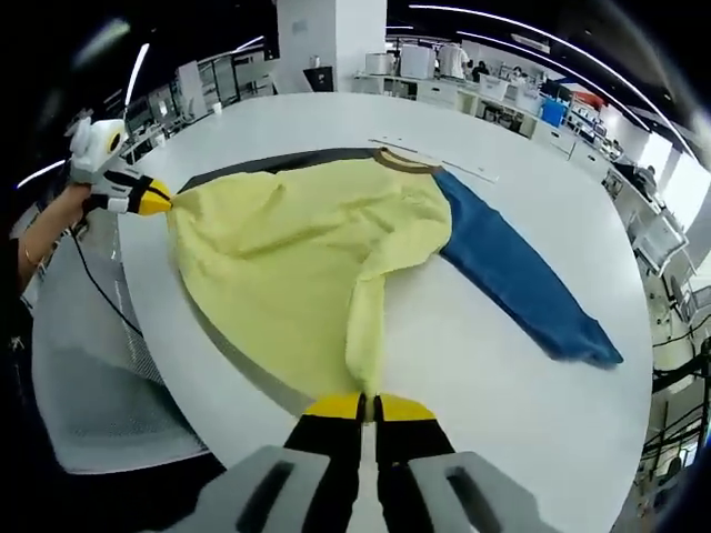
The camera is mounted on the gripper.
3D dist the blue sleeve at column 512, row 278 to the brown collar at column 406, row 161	0.286 meters
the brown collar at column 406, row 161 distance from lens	0.390 meters
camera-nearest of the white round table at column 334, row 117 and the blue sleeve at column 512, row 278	The blue sleeve
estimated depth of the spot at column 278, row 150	0.446 meters
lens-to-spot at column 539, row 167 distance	0.460 meters
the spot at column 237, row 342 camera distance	0.183 meters
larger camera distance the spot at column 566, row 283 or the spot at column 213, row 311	The spot at column 566, row 283
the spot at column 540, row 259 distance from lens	0.260 meters
